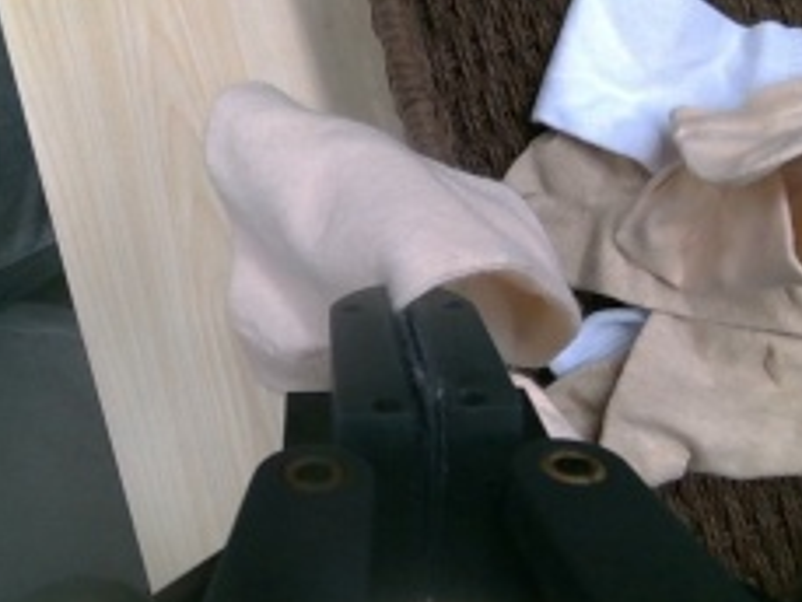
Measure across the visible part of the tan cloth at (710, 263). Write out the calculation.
True span ≈ 14.5 cm
Edge pixels: (680, 111), (753, 474)
Apparent span = √((753 - 680)² + (474 - 111)²) = 370 px
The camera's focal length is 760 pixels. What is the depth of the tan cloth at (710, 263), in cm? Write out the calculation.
Depth = focal length × true span / apparent span = 760 × 14.5 / 370 = 29.8 cm
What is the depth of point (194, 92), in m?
0.353
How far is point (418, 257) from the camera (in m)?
0.125
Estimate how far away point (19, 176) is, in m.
0.465
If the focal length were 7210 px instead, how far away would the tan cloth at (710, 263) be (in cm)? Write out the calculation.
Depth = focal length × true span / apparent span = 7210 × 14.5 / 370 = 282.6 cm
